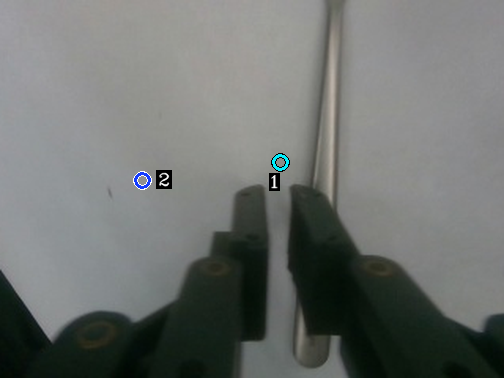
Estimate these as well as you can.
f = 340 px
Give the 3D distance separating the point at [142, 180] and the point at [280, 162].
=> 5.2 cm
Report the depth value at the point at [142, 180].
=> 12.8 cm
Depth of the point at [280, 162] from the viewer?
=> 12.3 cm
